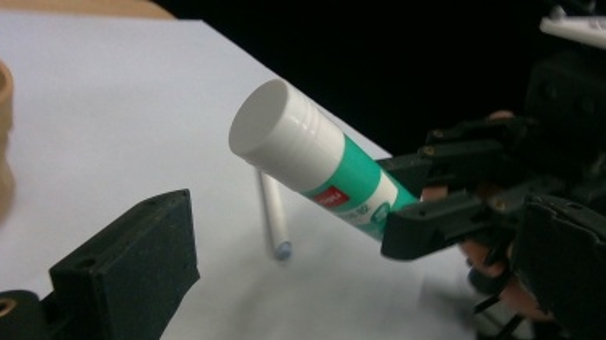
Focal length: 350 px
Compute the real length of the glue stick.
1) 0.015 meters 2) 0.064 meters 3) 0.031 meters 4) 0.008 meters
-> 2
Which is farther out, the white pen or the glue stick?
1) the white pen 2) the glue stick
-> 1
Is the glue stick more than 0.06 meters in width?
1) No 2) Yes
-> 1
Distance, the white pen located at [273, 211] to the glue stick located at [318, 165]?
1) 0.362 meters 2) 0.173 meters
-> 2
